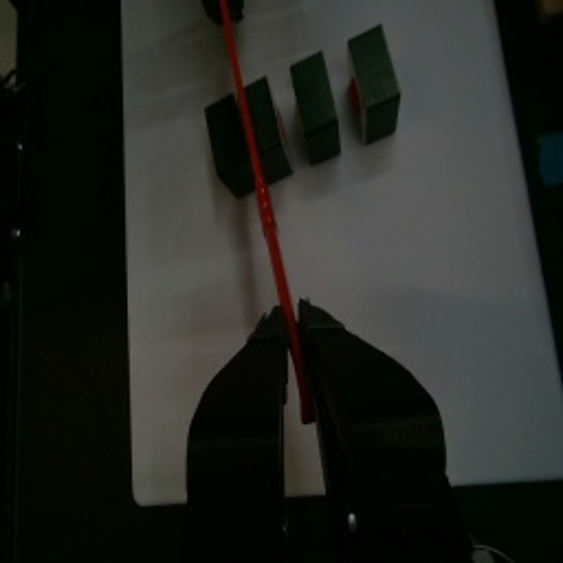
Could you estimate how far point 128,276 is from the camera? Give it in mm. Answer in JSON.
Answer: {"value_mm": 261}
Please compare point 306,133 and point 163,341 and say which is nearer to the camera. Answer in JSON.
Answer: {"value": "point 306,133"}
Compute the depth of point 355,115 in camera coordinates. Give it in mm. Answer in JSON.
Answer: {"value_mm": 237}
